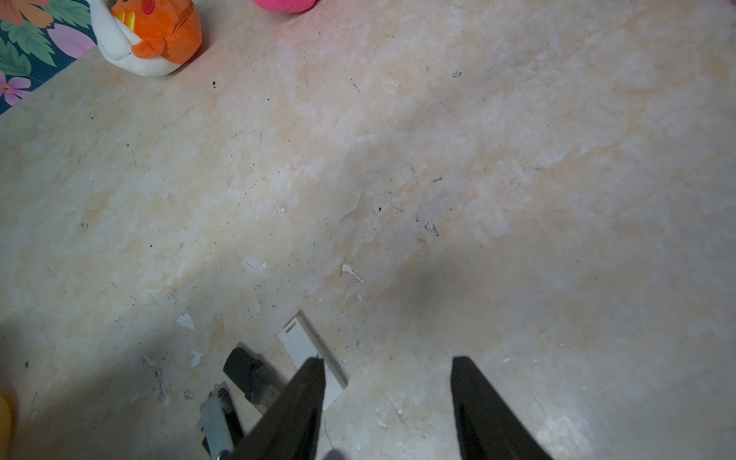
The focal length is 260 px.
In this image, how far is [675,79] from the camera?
16.7cm

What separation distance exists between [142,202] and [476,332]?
12.64 inches

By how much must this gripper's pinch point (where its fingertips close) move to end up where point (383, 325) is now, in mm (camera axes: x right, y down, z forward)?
(6, 11, 77)

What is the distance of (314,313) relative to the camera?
0.18 meters

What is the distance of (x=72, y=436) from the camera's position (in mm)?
209

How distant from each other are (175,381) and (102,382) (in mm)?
75

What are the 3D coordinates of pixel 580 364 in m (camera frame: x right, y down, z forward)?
(0.114, 0.071, 0.142)

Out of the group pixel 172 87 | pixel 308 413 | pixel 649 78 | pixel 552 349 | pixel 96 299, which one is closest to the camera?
pixel 308 413

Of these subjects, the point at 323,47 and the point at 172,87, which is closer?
the point at 323,47

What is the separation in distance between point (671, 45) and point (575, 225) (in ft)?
0.45

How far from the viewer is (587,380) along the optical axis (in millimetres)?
140

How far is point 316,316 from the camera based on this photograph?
0.18 meters

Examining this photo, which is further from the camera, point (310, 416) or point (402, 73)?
point (402, 73)

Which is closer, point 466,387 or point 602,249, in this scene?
point 466,387

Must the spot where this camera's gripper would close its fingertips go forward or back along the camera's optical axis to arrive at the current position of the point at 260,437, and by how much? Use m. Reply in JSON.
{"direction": "back", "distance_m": 0.035}

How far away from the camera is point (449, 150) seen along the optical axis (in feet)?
0.63

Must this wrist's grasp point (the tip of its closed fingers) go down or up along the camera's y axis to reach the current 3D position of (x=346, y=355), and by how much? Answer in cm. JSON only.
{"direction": "down", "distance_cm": 3.0}

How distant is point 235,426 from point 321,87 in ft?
0.84

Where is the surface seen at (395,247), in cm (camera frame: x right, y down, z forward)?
(1.5, 1.4, 18.3)

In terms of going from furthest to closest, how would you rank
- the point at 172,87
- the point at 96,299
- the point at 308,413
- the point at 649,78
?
the point at 172,87 > the point at 96,299 > the point at 649,78 > the point at 308,413

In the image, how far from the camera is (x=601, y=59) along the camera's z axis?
7.16 inches

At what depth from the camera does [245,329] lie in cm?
19.5

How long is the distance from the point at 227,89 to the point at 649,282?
0.37 metres

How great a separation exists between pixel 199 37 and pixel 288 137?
0.17 meters

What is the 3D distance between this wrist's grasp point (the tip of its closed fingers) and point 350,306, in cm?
8.7

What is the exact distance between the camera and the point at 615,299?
14.6cm

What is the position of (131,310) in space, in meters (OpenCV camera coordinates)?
(-0.214, 0.069, 0.226)
